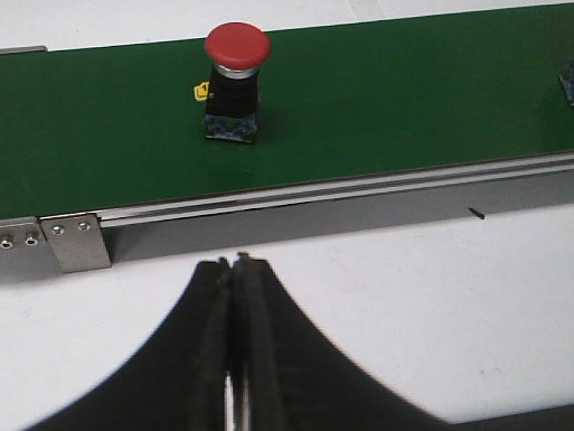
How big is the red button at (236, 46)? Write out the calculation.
True span ≈ 3.9 cm
Edge pixels: (205, 46), (270, 46)
Apparent span = 270 − 205 = 65 px
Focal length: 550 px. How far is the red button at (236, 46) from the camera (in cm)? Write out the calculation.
Depth = focal length × true span ÷ apparent span = 550 × 3.9 ÷ 65 = 33.0 cm
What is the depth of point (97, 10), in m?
0.56
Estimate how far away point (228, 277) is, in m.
0.10
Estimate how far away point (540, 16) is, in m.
0.46
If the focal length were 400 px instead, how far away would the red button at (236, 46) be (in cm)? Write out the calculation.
Depth = focal length × true span ÷ apparent span = 400 × 3.9 ÷ 65 = 24.0 cm
